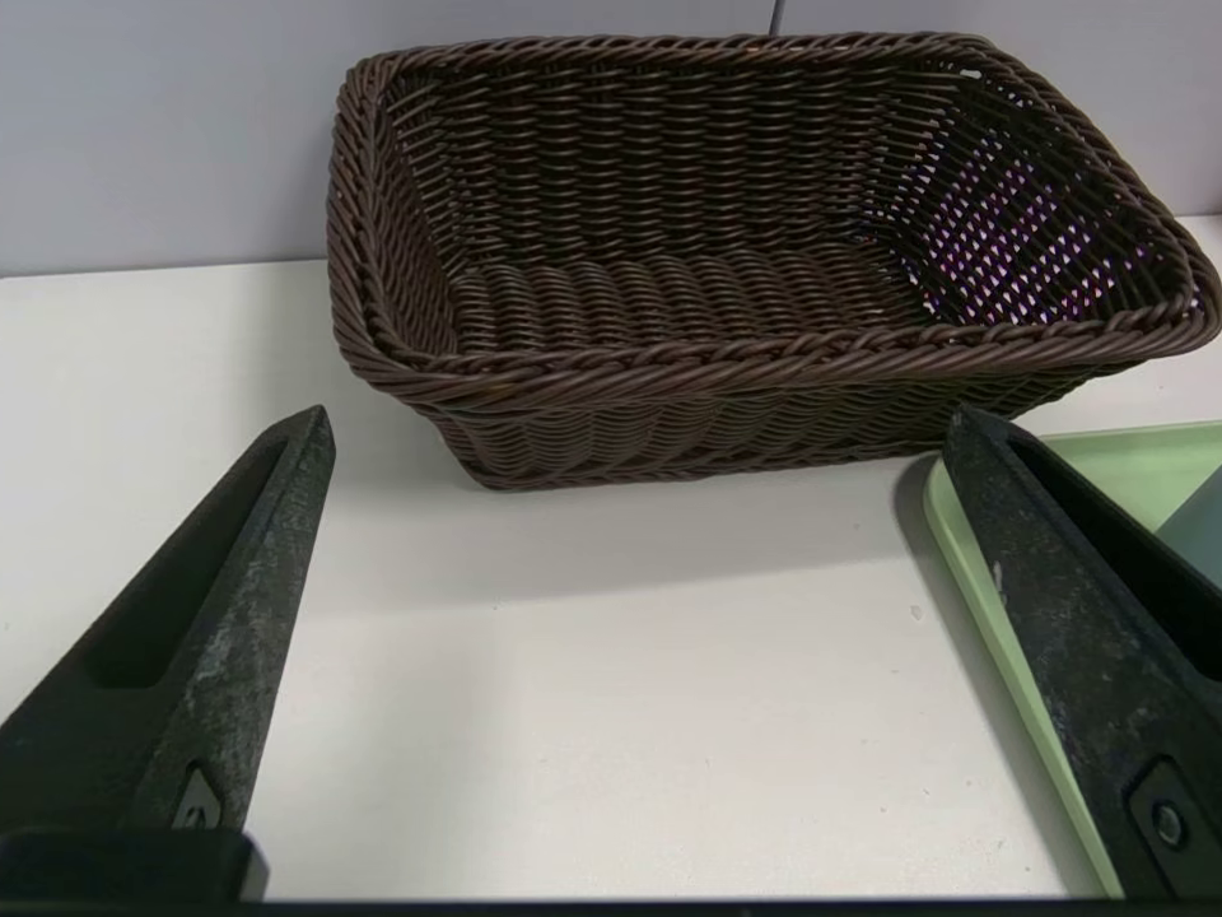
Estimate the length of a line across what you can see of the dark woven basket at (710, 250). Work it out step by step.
Actual span ≈ 29.2 cm
Edges: (330, 274), (1178, 226)
Span in the image = sqrt((1178 - 330)^2 + (274 - 226)^2) = 849 px
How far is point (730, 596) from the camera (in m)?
0.302
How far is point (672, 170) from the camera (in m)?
0.381
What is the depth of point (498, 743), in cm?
26.6
